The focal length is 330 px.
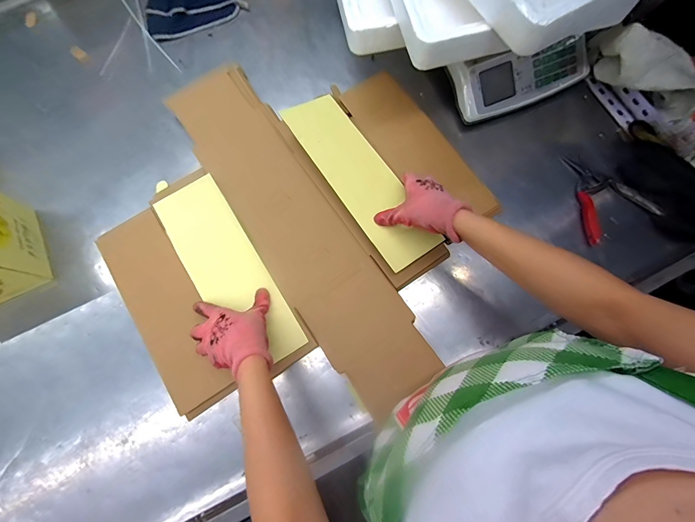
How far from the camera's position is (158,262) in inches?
20.13

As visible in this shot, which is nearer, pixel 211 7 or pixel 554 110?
pixel 554 110

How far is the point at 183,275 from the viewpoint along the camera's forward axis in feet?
1.673

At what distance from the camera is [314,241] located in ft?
1.743

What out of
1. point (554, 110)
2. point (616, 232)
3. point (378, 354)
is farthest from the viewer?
point (554, 110)

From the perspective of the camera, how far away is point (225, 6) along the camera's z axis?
679 millimetres

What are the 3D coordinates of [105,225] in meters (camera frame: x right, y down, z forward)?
(-0.418, -0.061, 0.578)

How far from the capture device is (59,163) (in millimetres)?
612

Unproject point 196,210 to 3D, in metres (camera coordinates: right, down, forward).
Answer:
(-0.242, -0.082, 0.538)

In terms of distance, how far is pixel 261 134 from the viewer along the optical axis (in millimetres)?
577

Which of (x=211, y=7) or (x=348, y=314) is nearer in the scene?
(x=348, y=314)

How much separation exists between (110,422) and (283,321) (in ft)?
0.988

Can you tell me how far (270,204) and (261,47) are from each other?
356 millimetres

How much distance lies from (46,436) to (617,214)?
0.943m

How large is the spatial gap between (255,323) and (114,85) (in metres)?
0.581

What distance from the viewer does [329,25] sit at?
670 millimetres

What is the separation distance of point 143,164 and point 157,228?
15.8 cm

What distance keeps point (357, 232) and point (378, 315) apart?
0.448 ft

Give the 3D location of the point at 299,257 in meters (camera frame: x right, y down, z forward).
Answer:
(-0.075, -0.005, 0.524)

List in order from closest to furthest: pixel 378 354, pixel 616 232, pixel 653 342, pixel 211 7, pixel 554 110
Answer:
pixel 653 342 → pixel 378 354 → pixel 616 232 → pixel 554 110 → pixel 211 7

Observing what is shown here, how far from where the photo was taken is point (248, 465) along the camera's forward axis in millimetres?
319

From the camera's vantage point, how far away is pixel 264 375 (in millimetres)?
377

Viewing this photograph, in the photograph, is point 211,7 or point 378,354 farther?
point 211,7
